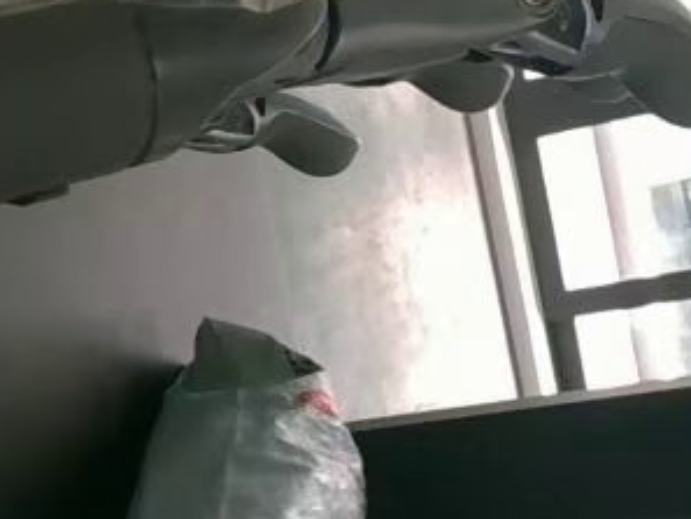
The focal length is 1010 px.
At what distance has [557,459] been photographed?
35.6 centimetres

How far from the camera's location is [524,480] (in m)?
0.360

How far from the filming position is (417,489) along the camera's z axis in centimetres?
37.8

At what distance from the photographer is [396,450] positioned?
1.263ft

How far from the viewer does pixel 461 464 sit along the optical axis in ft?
1.222

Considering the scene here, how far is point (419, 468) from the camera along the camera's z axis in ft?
1.243
